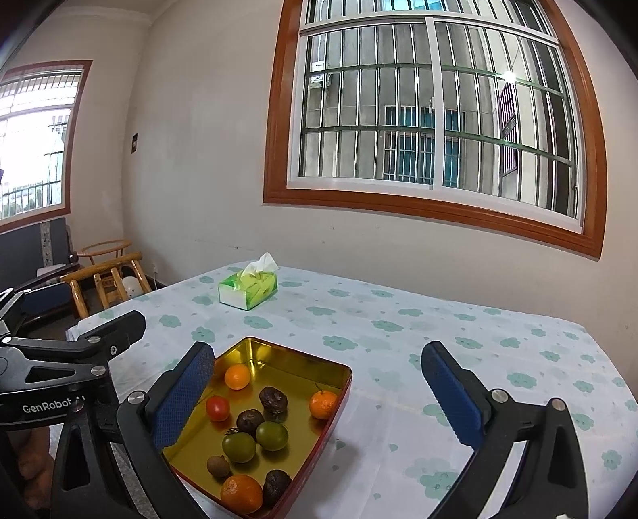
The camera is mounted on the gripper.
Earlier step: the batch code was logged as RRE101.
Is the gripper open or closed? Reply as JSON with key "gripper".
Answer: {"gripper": "open"}
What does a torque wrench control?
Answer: How tightly a fastener is turned
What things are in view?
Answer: There is a tray of fruit, a green tissue box, a wooden chair, barred windows and a black gripper.
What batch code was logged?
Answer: The batch code logged was RRE101.
What's nearer the camera in this picture, the gold metal tray at (280, 357) or the red tomato at (217, 407)?
Answer: red tomato
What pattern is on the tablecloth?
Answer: The tablecloth has scattered pale green blotchy shapes on a white background.
